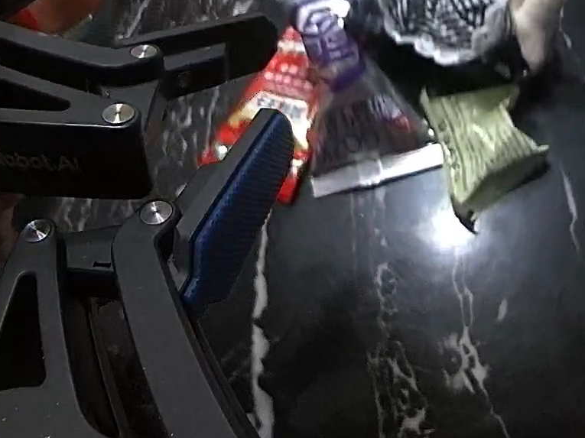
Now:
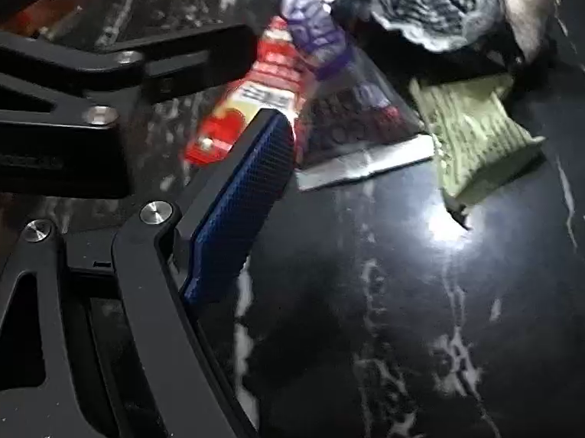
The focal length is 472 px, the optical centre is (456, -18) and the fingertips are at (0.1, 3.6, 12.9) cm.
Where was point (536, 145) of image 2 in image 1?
[541, 154]
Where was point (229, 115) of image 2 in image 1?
[242, 124]
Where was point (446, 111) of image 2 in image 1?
[455, 121]
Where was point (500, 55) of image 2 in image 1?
[507, 67]
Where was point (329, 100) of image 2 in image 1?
[343, 111]
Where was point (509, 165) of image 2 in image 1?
[516, 173]
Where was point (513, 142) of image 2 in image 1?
[519, 151]
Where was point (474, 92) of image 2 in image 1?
[482, 103]
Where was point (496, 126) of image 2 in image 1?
[503, 135]
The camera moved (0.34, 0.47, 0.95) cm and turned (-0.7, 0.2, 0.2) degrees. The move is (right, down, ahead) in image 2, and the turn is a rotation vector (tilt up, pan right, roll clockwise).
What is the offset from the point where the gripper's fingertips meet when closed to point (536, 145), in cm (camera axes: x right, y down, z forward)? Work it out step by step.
Match in image 1: (541, 154)
Lens distortion: small
With the camera's turn undone = (541, 154) rotated by (0.7, -0.2, -0.2) degrees = (540, 147)
Shift in x = 540 − 536 = 4 px, too small to triangulate
Depth ≈ 19.7 cm
Right of the camera ≈ 3.5 cm
Down from the camera ≈ 7.2 cm
From the fingertips = (right, down, depth) − fingertips = (3.5, 7.2, 19.7) − (0.1, 3.6, 12.9) = (3.4, 3.6, 6.8) cm
Between the fingers? no
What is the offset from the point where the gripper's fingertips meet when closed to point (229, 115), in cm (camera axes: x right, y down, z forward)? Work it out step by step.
Match in image 1: (242, 124)
Lens distortion: too large to triangulate
Depth ≈ 22.6 cm
Right of the camera ≈ -12.2 cm
Down from the camera ≈ 7.2 cm
From the fingertips = (right, down, depth) − fingertips = (-12.2, 7.2, 22.6) − (0.1, 3.6, 12.9) = (-12.3, 3.6, 9.7) cm
Between the fingers? no
